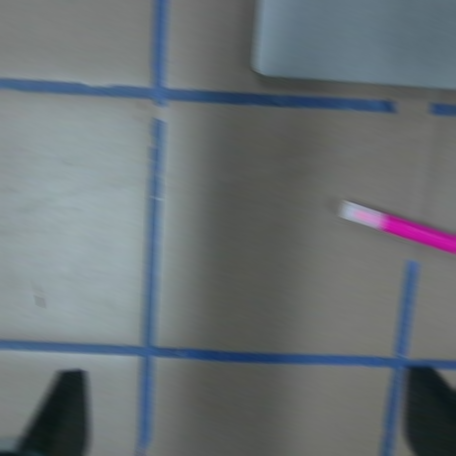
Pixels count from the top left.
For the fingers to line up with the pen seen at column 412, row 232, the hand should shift 174 millimetres right.
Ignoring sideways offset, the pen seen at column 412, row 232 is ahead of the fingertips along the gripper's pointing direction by 307 millimetres.
